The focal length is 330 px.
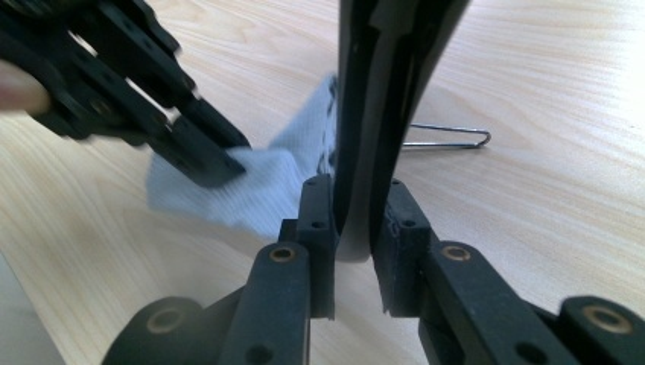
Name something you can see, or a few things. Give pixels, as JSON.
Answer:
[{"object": "wire", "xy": [448, 137]}]

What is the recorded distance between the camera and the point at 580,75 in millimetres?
205

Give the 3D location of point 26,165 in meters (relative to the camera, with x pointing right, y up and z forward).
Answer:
(-0.234, 0.013, 0.259)

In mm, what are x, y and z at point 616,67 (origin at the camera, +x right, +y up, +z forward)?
(182, 71, 203)

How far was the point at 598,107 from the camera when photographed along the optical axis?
19.1 cm

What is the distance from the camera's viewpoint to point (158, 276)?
0.185 metres

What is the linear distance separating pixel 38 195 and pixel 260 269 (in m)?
0.259

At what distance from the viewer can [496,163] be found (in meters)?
0.183

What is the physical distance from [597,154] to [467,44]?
0.374 feet

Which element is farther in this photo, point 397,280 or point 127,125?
point 127,125

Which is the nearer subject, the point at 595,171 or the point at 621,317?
the point at 621,317

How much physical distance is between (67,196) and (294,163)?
17.4 cm

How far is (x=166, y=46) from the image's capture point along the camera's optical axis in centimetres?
15.9

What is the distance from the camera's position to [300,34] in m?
0.286

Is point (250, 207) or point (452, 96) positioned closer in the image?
point (250, 207)

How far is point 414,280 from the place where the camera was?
7.7cm

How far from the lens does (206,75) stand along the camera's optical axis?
27.9 centimetres

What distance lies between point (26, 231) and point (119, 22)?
0.563 feet
